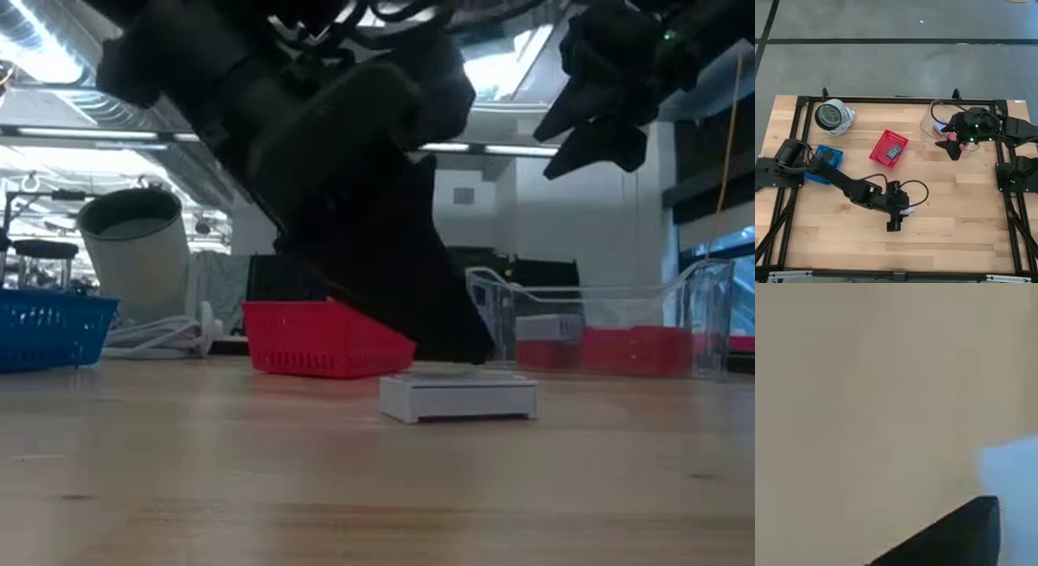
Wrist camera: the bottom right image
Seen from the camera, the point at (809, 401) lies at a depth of 15.8 centimetres.
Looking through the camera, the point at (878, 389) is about 15.5 centimetres away.
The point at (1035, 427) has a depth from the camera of 14.0 centimetres.
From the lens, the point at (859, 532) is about 14.0 centimetres away.
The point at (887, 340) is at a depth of 16.1 centimetres.
